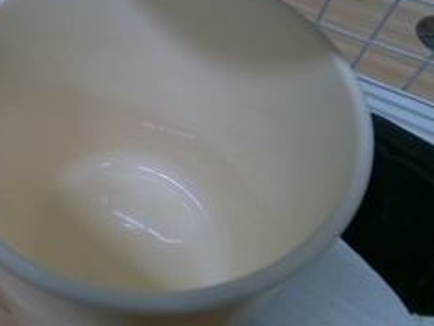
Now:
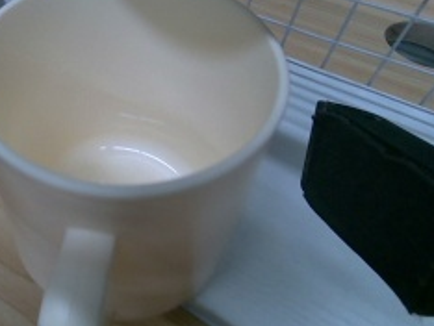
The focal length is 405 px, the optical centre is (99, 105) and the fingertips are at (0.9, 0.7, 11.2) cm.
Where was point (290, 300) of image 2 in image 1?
out of view
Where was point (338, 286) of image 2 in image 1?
out of view
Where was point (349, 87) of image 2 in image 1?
[383, 93]
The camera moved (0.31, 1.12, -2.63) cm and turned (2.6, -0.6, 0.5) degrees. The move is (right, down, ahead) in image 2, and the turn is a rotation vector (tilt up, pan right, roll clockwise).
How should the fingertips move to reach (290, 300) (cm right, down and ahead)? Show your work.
Same point in image 1: out of view, so can't triangulate
Estimated depth ≈ 14.7 cm
Right of the camera = (x − centre x) × depth ÷ focal length = (290 − 99) × 14.7 ÷ 405 = 6.9 cm
Down from the camera = (y − centre y) × depth ÷ focal length = (300 − 105) × 14.7 ÷ 405 = 7.1 cm
Offset = (right, down, depth) − fingertips = (6.9, 7.1, 14.7) − (0.9, 0.7, 11.2) = (6.0, 6.4, 3.5) cm
Between the fingers? no
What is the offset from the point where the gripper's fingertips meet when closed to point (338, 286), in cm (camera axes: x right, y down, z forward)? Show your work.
Same point in image 1: out of view, so can't triangulate
Estimated depth ≈ 15.0 cm
Right of the camera ≈ 9.0 cm
Down from the camera ≈ 6.8 cm
Offset = (right, down, depth) − fingertips = (9.0, 6.8, 15.0) − (0.9, 0.7, 11.2) = (8.1, 6.1, 3.8) cm
Between the fingers? no
